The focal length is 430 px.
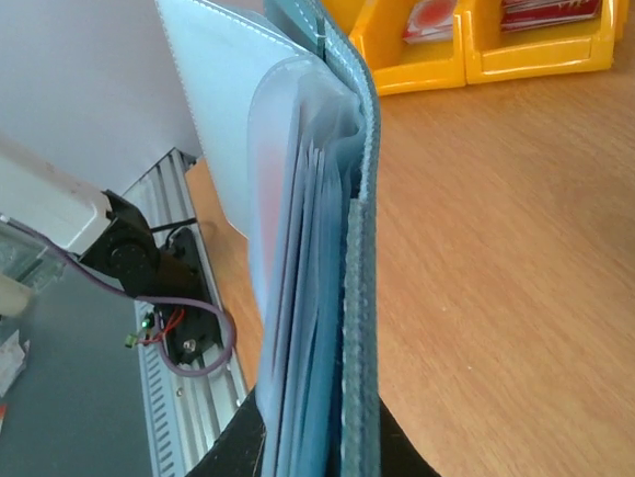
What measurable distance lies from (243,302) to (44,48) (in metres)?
0.461

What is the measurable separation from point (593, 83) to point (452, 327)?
9.89 inches

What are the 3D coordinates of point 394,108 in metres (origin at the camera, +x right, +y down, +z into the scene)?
(0.090, -0.152, 0.505)

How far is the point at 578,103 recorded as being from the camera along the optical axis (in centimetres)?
38.2

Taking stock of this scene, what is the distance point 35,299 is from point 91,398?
1.055ft

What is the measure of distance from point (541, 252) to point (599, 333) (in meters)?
0.072

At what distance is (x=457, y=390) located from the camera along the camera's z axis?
323 mm

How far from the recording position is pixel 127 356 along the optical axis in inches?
21.55

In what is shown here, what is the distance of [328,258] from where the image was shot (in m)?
0.068

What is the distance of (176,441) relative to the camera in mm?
440

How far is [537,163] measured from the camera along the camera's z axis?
0.375m

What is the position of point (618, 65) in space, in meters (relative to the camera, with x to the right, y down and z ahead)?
(0.264, -0.152, 0.379)

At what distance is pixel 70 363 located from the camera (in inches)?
23.92

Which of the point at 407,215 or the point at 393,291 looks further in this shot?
the point at 407,215

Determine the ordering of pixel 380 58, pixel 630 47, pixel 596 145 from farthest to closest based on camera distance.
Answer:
pixel 380 58 > pixel 630 47 > pixel 596 145

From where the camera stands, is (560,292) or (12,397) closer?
(560,292)

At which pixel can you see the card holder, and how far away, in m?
(359, 233), 0.068 m

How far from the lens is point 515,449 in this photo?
28.6 centimetres
